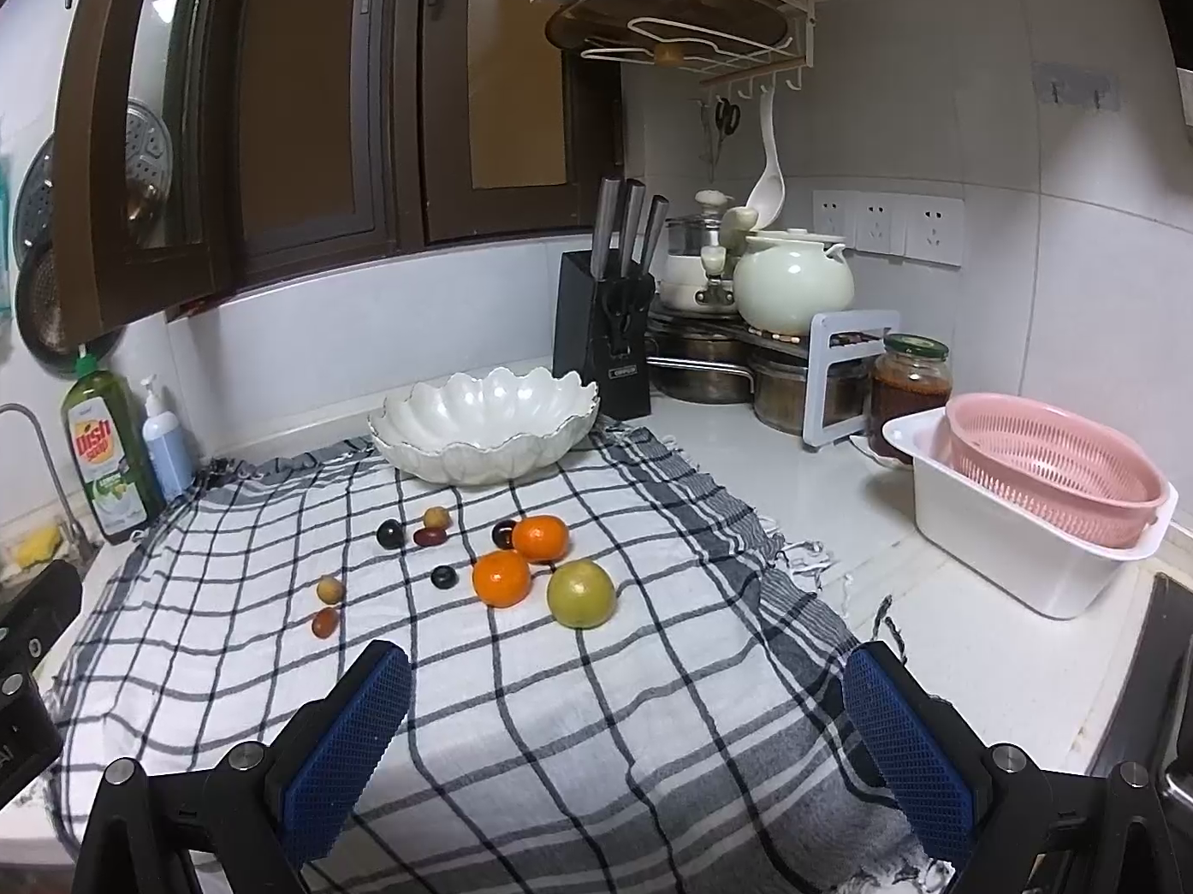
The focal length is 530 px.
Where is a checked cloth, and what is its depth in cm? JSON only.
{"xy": [636, 791], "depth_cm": 25.5}
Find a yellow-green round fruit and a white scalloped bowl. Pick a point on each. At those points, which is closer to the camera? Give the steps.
Yellow-green round fruit: pixel (578, 591), depth ≈ 35.4 cm
White scalloped bowl: pixel (507, 448), depth ≈ 50.8 cm
Depths: 35.4 < 50.8
Answer: yellow-green round fruit
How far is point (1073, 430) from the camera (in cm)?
41.8
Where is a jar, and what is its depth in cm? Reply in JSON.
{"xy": [911, 378], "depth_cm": 53.9}
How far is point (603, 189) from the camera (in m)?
0.530
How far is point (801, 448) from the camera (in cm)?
63.1
